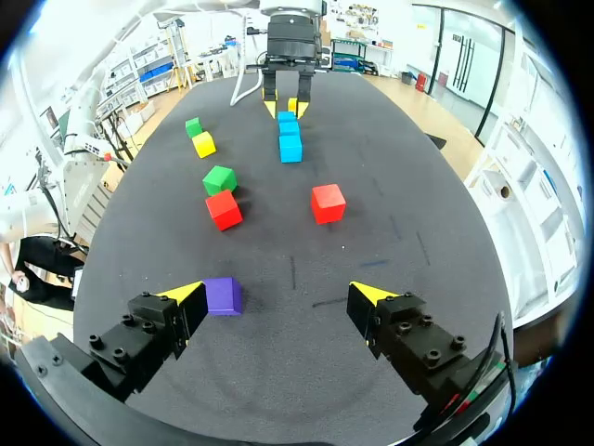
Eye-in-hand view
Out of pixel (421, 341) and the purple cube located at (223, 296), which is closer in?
pixel (421, 341)
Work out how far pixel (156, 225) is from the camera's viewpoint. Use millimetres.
about 230 mm
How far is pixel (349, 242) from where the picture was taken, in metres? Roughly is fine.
about 0.21 m
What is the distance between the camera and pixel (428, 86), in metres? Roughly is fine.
about 2.65 m
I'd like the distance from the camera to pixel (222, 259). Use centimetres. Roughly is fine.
about 20 cm
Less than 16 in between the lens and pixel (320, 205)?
yes
